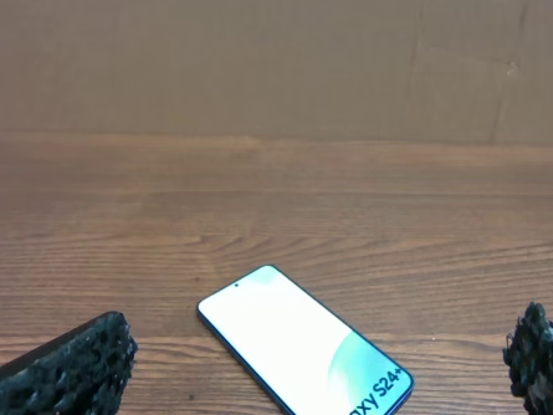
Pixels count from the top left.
Q1. In the wrist view, how should the gripper be shifted to sit in line with the phone? Reply in plain English.
A1. Needs 0.3 inches to the left and 5.9 inches down to point at the phone.

Q2. The phone — how far ahead of the fingertips along the approach axis? Reply in plain English.
A2. The phone: 4.7 inches.

